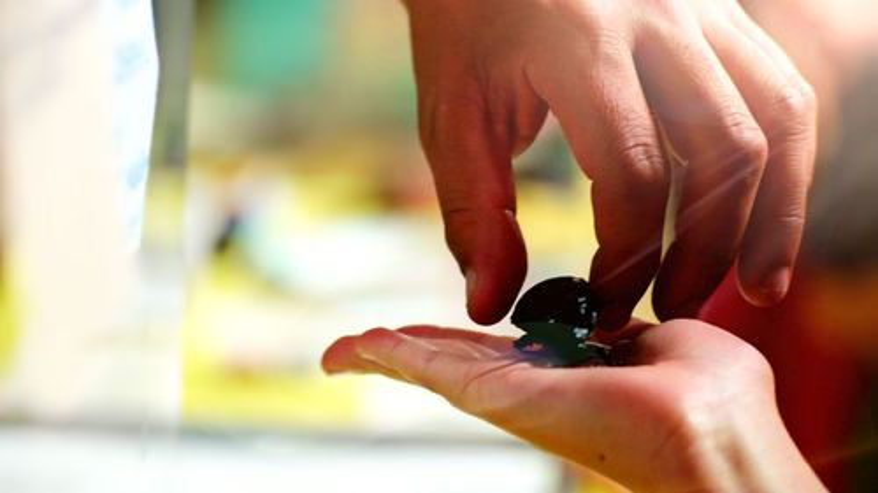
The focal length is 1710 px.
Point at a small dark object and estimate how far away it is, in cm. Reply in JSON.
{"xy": [559, 323], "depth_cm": 47.9}
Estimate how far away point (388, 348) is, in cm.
48.9
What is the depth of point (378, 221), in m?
0.485
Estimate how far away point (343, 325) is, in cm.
49.0
